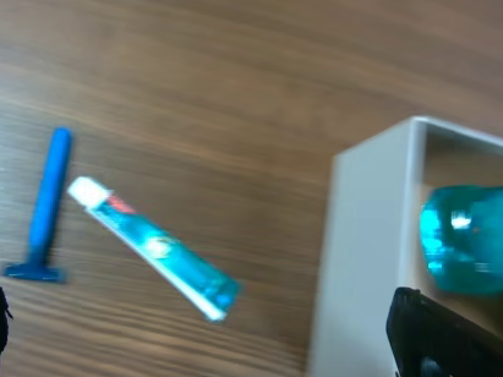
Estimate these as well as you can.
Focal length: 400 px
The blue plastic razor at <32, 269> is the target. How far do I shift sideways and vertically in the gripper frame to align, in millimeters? 115 millimeters to the left, then 112 millimeters down
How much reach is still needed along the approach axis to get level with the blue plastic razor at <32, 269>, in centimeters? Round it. 14 centimeters
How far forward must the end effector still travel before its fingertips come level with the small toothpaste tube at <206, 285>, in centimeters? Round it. 15 centimeters
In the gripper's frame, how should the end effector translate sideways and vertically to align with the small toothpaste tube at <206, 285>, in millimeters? 5 millimeters to the right, then 137 millimeters down
